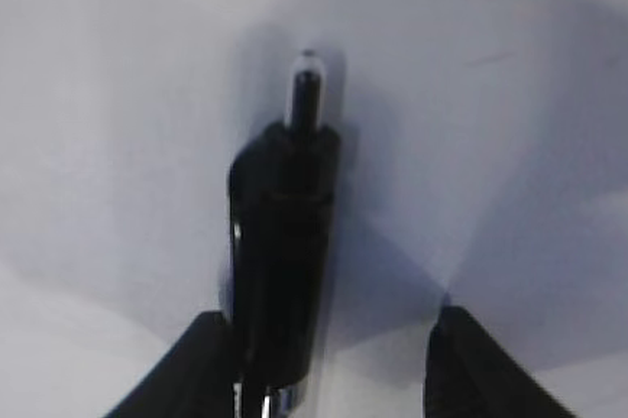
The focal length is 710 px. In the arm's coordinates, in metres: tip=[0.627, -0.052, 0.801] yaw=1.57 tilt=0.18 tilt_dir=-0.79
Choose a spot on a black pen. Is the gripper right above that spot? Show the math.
Black pen: pixel (282, 239)
Spot straight below the gripper: (324, 331)
Error right in the image ≈ -0.006 m
Error up in the image ≈ 0.023 m
Image right, in the arm's axes = (cos(yaw), sin(yaw)) = (cos(1.57), sin(1.57)) = (0.001, 1.000)
Image up, in the arm's axes = (-sin(yaw), cos(yaw)) = (-1.000, 0.001)
Move = error right · image right + error up · image up = -0.006 · (0.001, 1.000) + 0.023 · (-1.000, 0.001) = (-0.023, -0.006) m
New position = tip + move = (0.627, -0.052) + (-0.023, -0.006) = (0.604, -0.058) m
Length of the move = √((-0.023)² + (-0.006)²) = 0.024 m
Lined up (within 0.02 m)? 0.024 ≥ 0.02, so no
